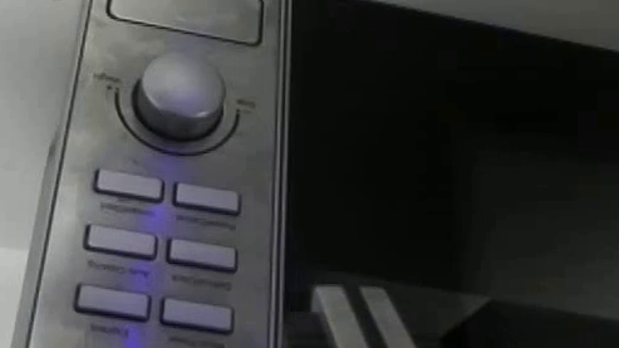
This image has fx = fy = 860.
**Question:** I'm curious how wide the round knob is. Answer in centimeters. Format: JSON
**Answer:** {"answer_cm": 3.2}

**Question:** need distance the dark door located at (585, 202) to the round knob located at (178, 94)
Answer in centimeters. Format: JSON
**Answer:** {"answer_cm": 16.2}

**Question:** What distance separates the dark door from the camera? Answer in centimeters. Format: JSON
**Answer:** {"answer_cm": 32.7}

